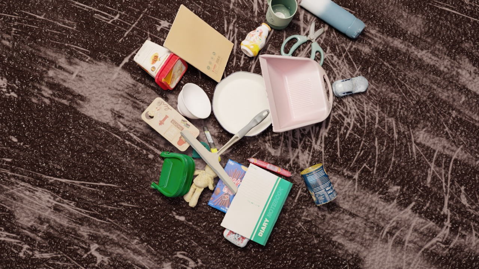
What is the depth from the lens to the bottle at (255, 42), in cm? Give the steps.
Edges: (267, 24), (244, 53)
Real size parallel to the image plane ≈ 11.8 cm
Size in pixels = √((267 − 244)² + (53 − 24)²) = 37 px
Focal length ≈ 340 px
Depth = focal length × real size ÷ size in pixels = 340 × 11.8 ÷ 37 = 108.4 cm
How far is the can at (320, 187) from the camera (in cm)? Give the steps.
Edges: (310, 166), (328, 202)
Real size parallel to the image plane ≈ 12.5 cm
Size in pixels = √((328 − 310)² + (202 − 166)²) = 40 px
Depth = focal length × real size ÷ size in pixels = 340 × 12.5 ÷ 40 = 106.2 cm
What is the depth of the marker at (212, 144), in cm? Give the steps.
Edges: (204, 126), (219, 161)
Real size parallel to the image plane ≈ 12.4 cm
Size in pixels = √((219 − 204)² + (161 − 126)²) = 38 px
Depth = focal length × real size ÷ size in pixels = 340 × 12.4 ÷ 38 = 110.9 cm
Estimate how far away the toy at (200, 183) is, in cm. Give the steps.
Edges: (184, 199), (213, 171)
Real size parallel to the image plane ≈ 12.5 cm
Size in pixels = √((213 − 184)² + (199 − 171)²) = 40 px
Depth = focal length × real size ÷ size in pixels = 340 × 12.5 ÷ 40 = 106.2 cm
